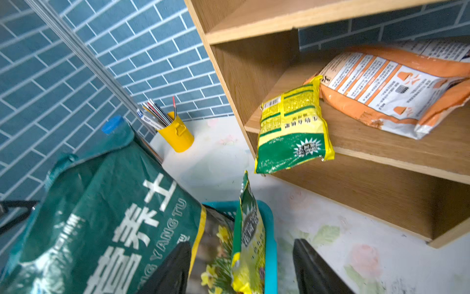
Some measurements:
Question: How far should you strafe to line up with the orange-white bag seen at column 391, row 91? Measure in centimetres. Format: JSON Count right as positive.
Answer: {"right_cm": 19.7}

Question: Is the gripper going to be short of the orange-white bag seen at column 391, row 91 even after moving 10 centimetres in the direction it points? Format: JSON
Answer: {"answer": true}

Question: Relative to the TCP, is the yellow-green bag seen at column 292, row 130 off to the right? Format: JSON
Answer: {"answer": true}

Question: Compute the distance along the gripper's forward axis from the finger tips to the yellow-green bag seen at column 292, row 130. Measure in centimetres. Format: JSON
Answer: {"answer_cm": 16.2}

